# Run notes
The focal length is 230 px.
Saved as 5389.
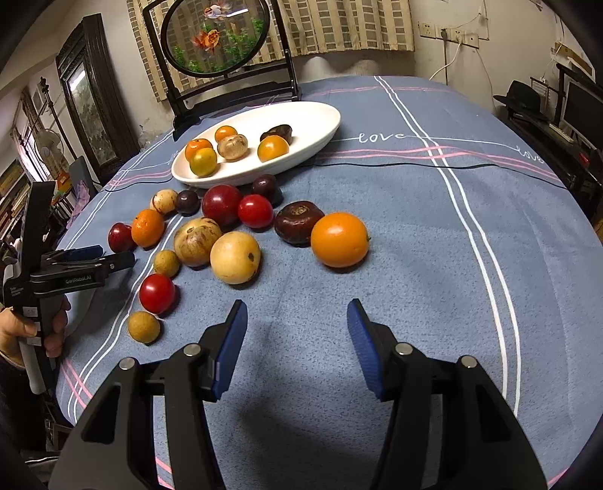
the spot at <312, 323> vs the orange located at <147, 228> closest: the spot at <312, 323>
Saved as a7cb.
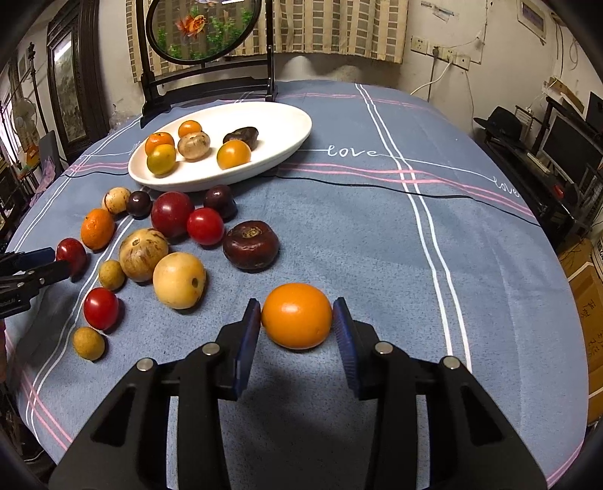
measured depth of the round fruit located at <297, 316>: 107 mm
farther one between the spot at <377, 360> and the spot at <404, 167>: the spot at <404, 167>
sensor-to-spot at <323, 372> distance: 118 mm
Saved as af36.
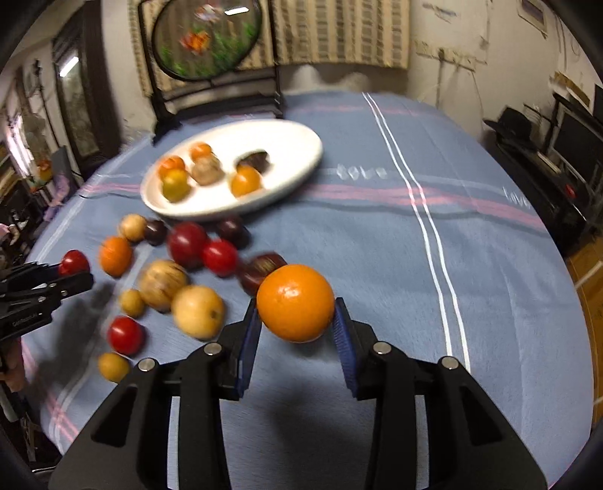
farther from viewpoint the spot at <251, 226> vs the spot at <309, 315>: the spot at <251, 226>
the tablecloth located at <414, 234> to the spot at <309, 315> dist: 153 mm
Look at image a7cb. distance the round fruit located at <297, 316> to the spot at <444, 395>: 75 mm
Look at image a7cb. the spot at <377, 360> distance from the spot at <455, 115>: 1374 mm
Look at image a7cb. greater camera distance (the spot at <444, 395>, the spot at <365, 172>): the spot at <365, 172>
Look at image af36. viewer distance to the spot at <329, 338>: 149 mm
